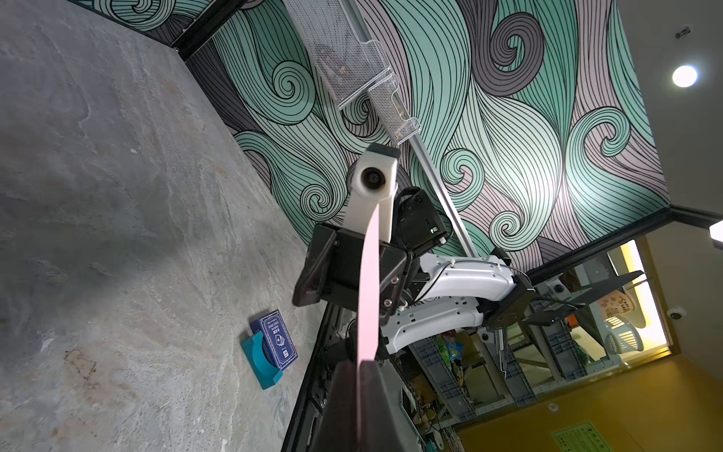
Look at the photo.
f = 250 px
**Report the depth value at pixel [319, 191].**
77.0 cm

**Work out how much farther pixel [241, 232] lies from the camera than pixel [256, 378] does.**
13.4 cm

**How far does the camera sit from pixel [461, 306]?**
49.4 cm

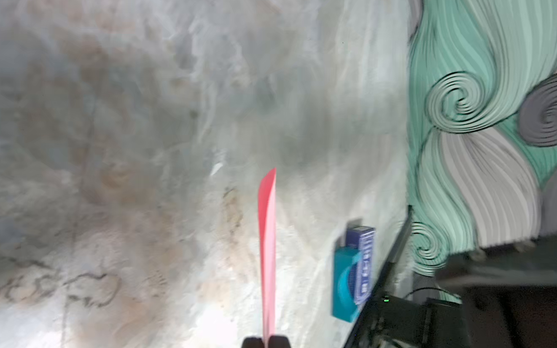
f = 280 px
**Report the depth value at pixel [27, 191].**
9.9 cm

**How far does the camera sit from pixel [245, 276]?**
20.2 cm

